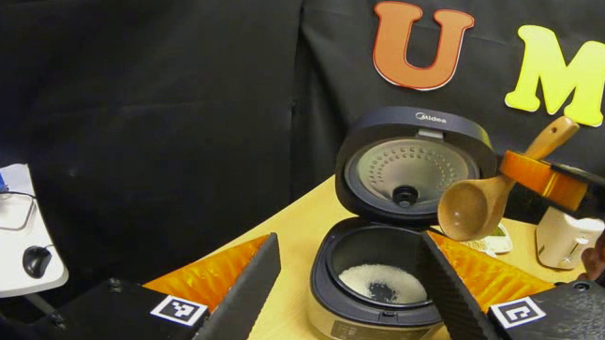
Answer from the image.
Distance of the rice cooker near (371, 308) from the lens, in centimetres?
33.5 cm.
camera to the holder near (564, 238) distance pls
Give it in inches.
Estimated at 17.8 in.
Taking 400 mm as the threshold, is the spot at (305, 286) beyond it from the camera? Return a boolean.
True
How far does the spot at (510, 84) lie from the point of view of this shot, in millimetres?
Depth: 680 mm.
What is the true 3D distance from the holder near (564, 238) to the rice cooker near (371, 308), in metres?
0.481 m
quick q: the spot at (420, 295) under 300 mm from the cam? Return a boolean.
False
